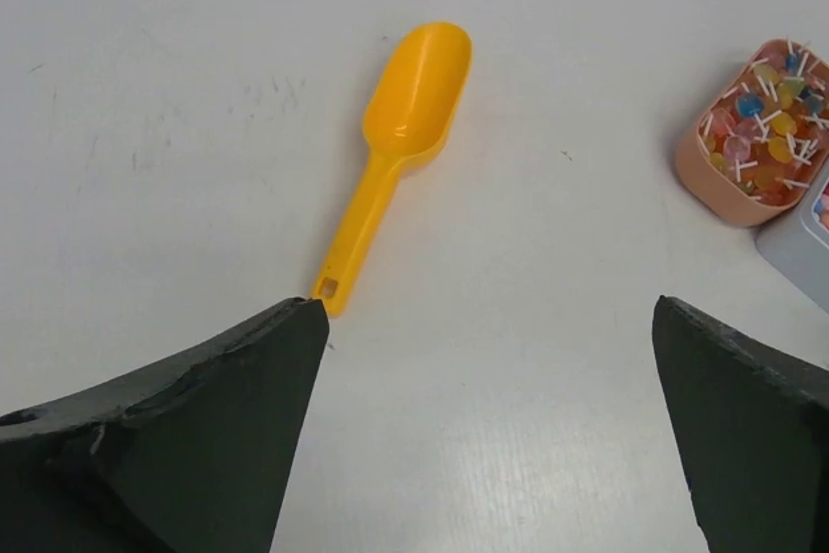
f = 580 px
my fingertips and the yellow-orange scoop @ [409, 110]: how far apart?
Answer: 11.6 inches
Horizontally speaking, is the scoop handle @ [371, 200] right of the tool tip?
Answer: No
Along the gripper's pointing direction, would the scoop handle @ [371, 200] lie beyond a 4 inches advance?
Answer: Yes
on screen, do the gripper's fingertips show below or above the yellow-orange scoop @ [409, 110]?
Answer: Below
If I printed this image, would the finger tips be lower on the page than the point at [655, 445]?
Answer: No
